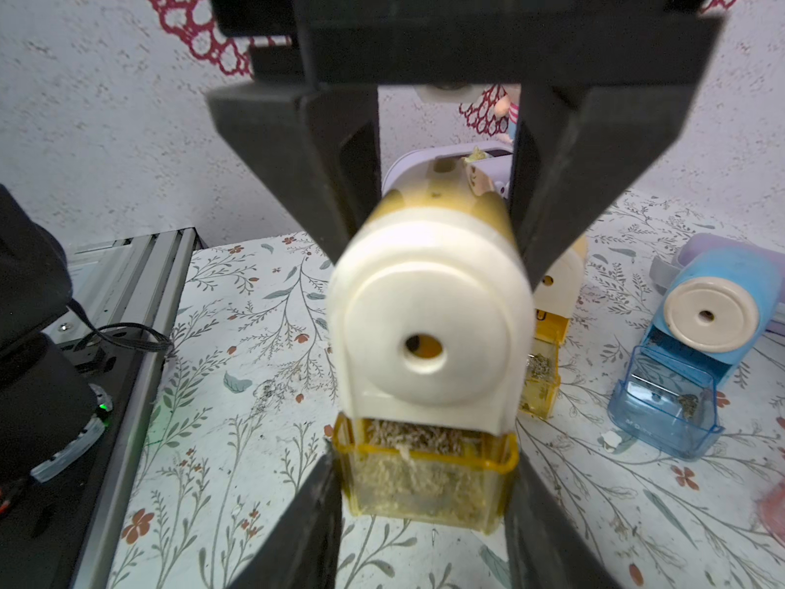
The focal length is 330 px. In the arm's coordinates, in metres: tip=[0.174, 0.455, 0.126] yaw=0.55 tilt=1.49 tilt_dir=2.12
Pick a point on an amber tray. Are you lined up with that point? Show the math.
Amber tray: pixel (426, 485)
Where the gripper would land, going straight down: (425, 476)
Gap right in the image ≈ 0.001 m
Gap up in the image ≈ -0.004 m
Image right, in the arm's axes = (cos(yaw), sin(yaw)) = (cos(0.55), sin(0.55)) = (0.853, 0.523)
Image up, in the arm's axes = (-sin(yaw), cos(yaw)) = (-0.523, 0.853)
Move = gap right × image right + gap up × image up = 0.001 × (0.853, 0.523) + (-0.004) × (-0.523, 0.853) = (0.003, -0.003) m
Target = tip + move = (0.174, 0.455) + (0.003, -0.003) = (0.177, 0.452) m
Length of the move = √(0.003² + (-0.003)²) = 0.004 m
Lined up (within 0.02 m)? 0.004 < 0.02, so yes
